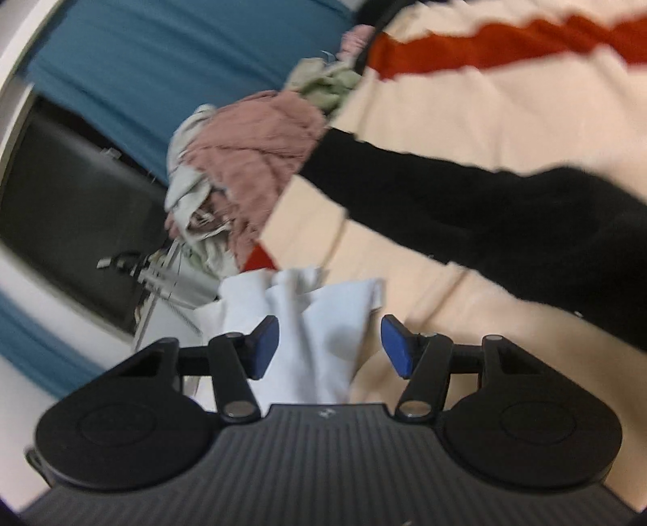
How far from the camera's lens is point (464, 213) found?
0.173m

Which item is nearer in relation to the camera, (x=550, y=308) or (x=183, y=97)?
(x=550, y=308)

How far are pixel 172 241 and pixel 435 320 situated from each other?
5.418 feet

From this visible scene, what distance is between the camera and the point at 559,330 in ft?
0.300

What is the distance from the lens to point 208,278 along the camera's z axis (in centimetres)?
140.7

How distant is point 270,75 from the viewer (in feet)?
4.346

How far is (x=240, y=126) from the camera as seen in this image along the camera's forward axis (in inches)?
36.18

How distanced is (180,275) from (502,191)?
1486 mm

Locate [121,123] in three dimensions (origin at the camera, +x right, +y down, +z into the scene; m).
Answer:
(-1.029, -0.628, 1.135)

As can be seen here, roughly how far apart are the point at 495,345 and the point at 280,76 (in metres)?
1.593

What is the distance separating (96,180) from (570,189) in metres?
1.911

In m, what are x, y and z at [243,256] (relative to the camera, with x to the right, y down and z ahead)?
(-0.303, 0.022, 1.033)

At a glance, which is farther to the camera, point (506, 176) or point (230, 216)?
point (230, 216)

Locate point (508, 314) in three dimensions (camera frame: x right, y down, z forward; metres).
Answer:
(0.082, 0.029, 0.118)

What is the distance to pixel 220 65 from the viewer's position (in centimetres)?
125.7

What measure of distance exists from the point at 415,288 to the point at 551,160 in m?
0.114

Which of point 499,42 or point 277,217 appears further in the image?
point 277,217

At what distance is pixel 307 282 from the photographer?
0.274 m

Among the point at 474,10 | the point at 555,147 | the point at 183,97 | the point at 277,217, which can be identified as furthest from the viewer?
the point at 183,97

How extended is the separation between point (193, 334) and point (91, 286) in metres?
0.731

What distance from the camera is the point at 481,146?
0.185m

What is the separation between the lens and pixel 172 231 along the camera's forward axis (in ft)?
3.592

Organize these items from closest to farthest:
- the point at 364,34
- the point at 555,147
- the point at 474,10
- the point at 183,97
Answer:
the point at 555,147, the point at 474,10, the point at 364,34, the point at 183,97
